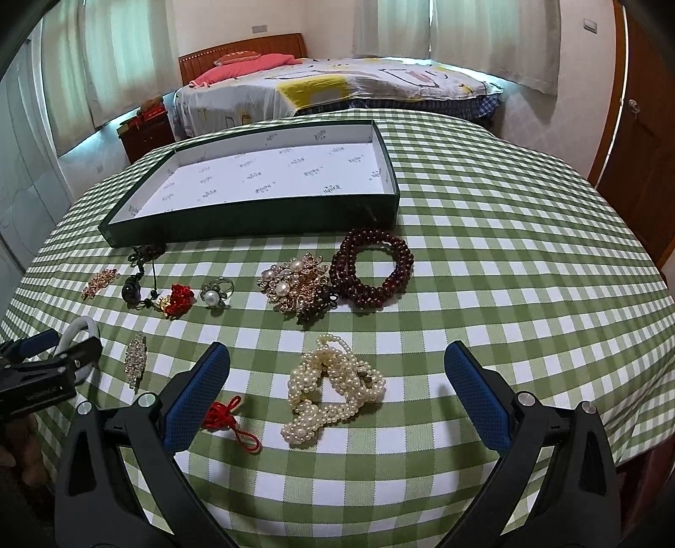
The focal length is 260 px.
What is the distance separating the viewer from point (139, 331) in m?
0.152

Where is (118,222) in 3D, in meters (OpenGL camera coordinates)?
(-0.231, 0.053, -0.199)

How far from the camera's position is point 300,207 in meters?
0.194

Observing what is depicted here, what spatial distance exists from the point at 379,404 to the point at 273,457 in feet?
0.204

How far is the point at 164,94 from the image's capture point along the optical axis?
1514 mm

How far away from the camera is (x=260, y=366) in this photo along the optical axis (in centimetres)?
14.0

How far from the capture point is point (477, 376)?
0.264ft

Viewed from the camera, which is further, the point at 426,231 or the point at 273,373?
the point at 426,231

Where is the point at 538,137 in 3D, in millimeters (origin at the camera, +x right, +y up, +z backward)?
(1245, 833, -1077)

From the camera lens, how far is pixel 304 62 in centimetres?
182.7

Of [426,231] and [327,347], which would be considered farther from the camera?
[426,231]

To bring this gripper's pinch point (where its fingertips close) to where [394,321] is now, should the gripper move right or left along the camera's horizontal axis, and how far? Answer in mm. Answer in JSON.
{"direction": "right", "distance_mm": 34}

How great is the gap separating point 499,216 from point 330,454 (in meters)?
0.252

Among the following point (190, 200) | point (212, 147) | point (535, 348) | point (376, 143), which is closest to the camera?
point (535, 348)

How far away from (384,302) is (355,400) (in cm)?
6.9

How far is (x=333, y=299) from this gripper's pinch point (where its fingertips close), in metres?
0.041

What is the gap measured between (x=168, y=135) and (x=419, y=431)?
2421 mm

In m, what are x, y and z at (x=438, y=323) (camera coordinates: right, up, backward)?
(0.064, -0.032, -0.153)

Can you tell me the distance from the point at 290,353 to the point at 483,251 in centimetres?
16.9

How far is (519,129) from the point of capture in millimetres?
1154

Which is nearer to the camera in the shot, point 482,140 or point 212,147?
point 212,147

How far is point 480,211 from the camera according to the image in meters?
0.229

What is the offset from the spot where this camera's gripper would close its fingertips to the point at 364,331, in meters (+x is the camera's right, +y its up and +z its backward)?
(0.015, 0.001, -0.024)

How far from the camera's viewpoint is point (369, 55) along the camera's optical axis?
1570 millimetres

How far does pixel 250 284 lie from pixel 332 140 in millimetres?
263

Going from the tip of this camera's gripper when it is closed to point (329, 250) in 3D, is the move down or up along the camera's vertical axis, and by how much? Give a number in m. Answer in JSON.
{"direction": "up", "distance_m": 0.053}

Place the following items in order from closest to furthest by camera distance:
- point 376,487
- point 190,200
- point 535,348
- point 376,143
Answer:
point 376,487
point 535,348
point 190,200
point 376,143
